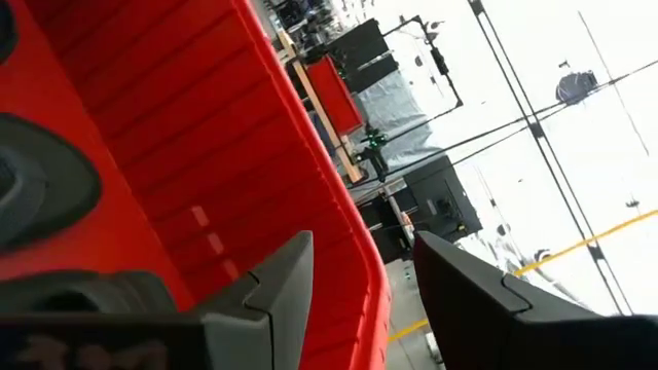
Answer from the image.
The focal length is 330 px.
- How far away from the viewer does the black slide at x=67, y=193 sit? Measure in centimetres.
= 26.2
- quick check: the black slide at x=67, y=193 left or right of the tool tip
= left
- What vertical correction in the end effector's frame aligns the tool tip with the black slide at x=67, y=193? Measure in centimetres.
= 4.1 down
